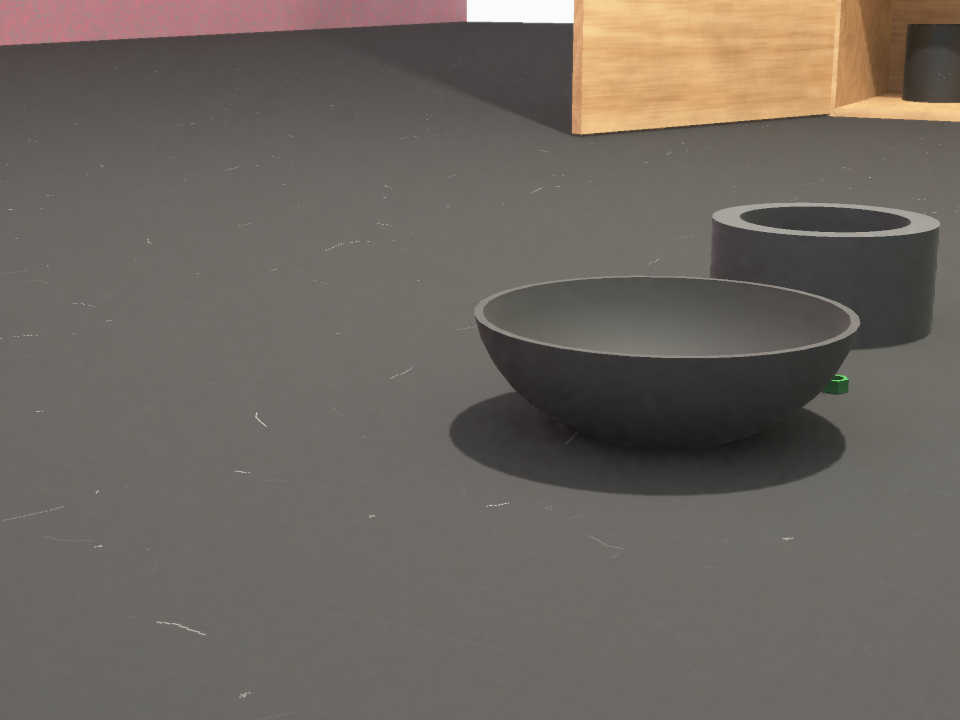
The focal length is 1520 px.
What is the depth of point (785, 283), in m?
0.650
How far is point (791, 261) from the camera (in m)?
0.647
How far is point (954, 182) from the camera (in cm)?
117.8
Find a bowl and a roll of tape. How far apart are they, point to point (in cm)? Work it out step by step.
Bowl: pixel (665, 326), depth ≈ 58.6 cm
Roll of tape: pixel (837, 261), depth ≈ 64.1 cm
Gap across the image ≈ 8.4 cm
Depth gap = 64.1 − 58.6 = 5.5 cm
Total distance = √(gap across the image² + depth gap²) = √(8.4² + 5.5²) = 10.0 cm
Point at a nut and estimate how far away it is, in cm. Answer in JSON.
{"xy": [837, 385], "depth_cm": 57.7}
